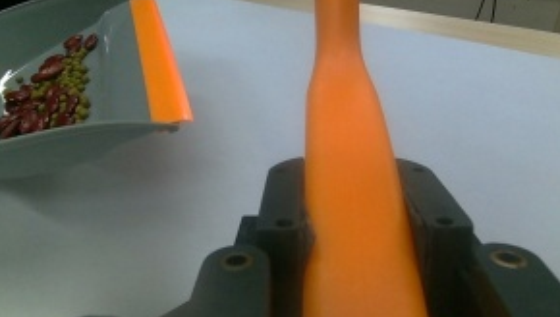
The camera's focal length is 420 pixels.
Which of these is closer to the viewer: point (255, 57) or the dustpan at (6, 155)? The dustpan at (6, 155) is nearer.
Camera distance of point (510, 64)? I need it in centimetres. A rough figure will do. 32 cm.
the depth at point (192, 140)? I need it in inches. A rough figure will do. Roughly 11 in from the viewpoint.
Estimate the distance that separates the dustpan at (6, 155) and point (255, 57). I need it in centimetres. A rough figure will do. Somewhere around 23 cm.
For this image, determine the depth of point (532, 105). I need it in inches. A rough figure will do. It's 11 in away.
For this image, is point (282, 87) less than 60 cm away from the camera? Yes
